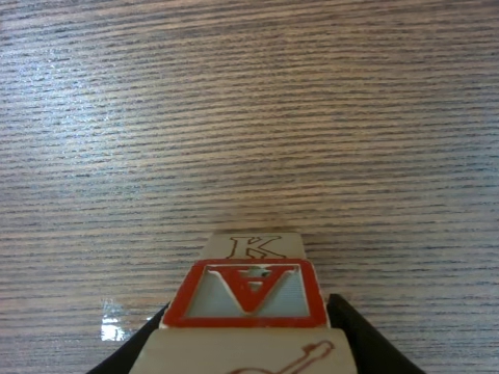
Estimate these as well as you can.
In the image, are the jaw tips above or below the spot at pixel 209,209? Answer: Below.
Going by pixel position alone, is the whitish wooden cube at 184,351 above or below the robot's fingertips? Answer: Below.
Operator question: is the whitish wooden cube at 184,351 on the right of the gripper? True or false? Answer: False.
